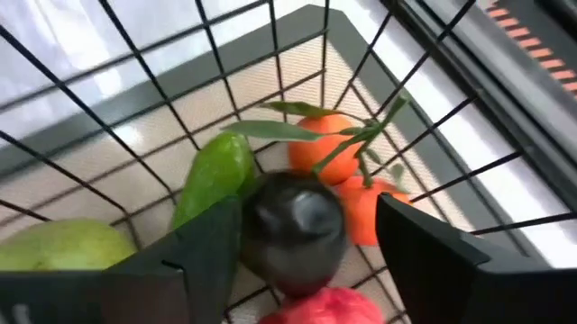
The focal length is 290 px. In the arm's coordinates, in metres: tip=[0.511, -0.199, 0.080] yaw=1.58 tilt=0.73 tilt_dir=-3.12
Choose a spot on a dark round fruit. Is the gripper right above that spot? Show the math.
Dark round fruit: pixel (293, 229)
Going straight down, the gripper lands at: (313, 213)
Gap right in the picture ≈ -0.008 m
Gap up in the picture ≈ -0.006 m
Picture right, in the arm's axes = (cos(yaw), sin(yaw)) = (cos(1.58), sin(1.58)) = (-0.009, 1.000)
Picture up, in the arm's axes = (-sin(yaw), cos(yaw)) = (-1.000, -0.009)
Move = gap right × picture right + gap up × picture up = -0.008 × (-0.009, 1.000) + (-0.006) × (-1.000, -0.009) = (0.006, -0.008) m
Goal = tip + move = (0.511, -0.199) + (0.006, -0.008) = (0.517, -0.207) m
Distance to move = √(0.006² + (-0.008)²) = 0.010 m
Lined up (within 0.02 m)? 0.010 < 0.02, so yes
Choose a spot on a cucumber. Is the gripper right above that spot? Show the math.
Cucumber: pixel (216, 175)
Going straight down, the gripper lands at: (313, 213)
Gap right in the picture ≈ -0.048 m
Gap up in the picture ≈ 0.025 m
Picture right, in the arm's axes = (cos(yaw), sin(yaw)) = (cos(1.58), sin(1.58)) = (-0.009, 1.000)
Picture up, in the arm's axes = (-sin(yaw), cos(yaw)) = (-1.000, -0.009)
Move = gap right × picture right + gap up × picture up = -0.048 × (-0.009, 1.000) + 0.025 × (-1.000, -0.009) = (-0.025, -0.048) m
Goal = tip + move = (0.511, -0.199) + (-0.025, -0.048) = (0.486, -0.247) m
Distance to move = √((-0.025)² + (-0.048)²) = 0.054 m
Lined up (within 0.02 m)? 0.054 ≥ 0.02, so no
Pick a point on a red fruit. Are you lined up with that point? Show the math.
Red fruit: pixel (310, 305)
Going straight down, the gripper lands at: (313, 213)
Gap right in the picture ≈ -0.001 m
Gap up in the picture ≈ -0.034 m
Picture right, in the arm's axes = (cos(yaw), sin(yaw)) = (cos(1.58), sin(1.58)) = (-0.009, 1.000)
Picture up, in the arm's axes = (-sin(yaw), cos(yaw)) = (-1.000, -0.009)
Move = gap right × picture right + gap up × picture up = -0.001 × (-0.009, 1.000) + (-0.034) × (-1.000, -0.009) = (0.034, -0.001) m
Goal = tip + move = (0.511, -0.199) + (0.034, -0.001) = (0.545, -0.200) m
Distance to move = √(0.034² + (-0.001)²) = 0.034 m
Lined up (within 0.02 m)? 0.034 ≥ 0.02, so no
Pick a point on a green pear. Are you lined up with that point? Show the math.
Green pear: pixel (62, 247)
Going straight down, the gripper lands at: (313, 213)
Gap right in the picture ≈ -0.097 m
Gap up in the picture ≈ -0.013 m
Picture right, in the arm's axes = (cos(yaw), sin(yaw)) = (cos(1.58), sin(1.58)) = (-0.009, 1.000)
Picture up, in the arm's axes = (-sin(yaw), cos(yaw)) = (-1.000, -0.009)
Move = gap right × picture right + gap up × picture up = -0.097 × (-0.009, 1.000) + (-0.013) × (-1.000, -0.009) = (0.014, -0.097) m
Goal = tip + move = (0.511, -0.199) + (0.014, -0.097) = (0.525, -0.296) m
Distance to move = √(0.014² + (-0.097)²) = 0.098 m
Lined up (within 0.02 m)? 0.098 ≥ 0.02, so no
